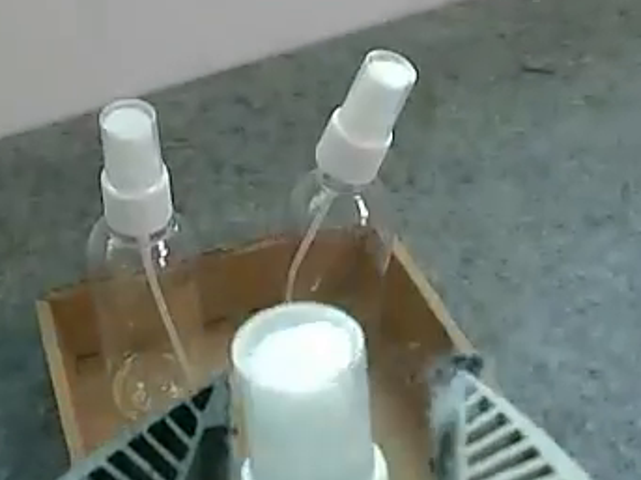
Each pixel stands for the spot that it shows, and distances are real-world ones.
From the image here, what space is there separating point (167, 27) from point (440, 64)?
6.96 inches

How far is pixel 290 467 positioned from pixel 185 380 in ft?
0.78

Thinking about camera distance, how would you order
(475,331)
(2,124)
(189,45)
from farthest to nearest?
1. (189,45)
2. (2,124)
3. (475,331)

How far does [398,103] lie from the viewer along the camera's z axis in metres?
0.28

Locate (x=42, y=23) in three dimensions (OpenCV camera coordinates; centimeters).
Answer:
(-14.9, -11.6, 44.8)

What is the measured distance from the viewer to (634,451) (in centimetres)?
35.0

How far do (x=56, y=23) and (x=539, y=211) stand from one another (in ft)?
0.91

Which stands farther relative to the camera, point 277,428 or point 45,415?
point 45,415

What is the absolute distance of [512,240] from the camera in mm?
436

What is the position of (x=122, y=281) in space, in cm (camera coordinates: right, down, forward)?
(-7.0, 1.4, 29.2)

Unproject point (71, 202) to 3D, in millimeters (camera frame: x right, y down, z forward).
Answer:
(-129, -20, 431)

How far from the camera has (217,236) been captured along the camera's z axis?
419mm

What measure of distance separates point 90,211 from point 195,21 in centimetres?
14.3

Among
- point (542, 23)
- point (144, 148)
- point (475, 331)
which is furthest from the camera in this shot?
point (542, 23)

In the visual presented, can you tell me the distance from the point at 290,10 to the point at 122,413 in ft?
0.97

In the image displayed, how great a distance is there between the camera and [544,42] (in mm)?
582

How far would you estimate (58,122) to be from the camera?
18.93 inches

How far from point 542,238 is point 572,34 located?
214 millimetres

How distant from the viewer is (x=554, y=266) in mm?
424

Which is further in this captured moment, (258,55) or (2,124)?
(258,55)

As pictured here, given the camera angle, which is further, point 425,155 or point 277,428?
point 425,155

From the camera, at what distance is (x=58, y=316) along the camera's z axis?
338mm

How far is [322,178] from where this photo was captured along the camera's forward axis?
11.88 inches
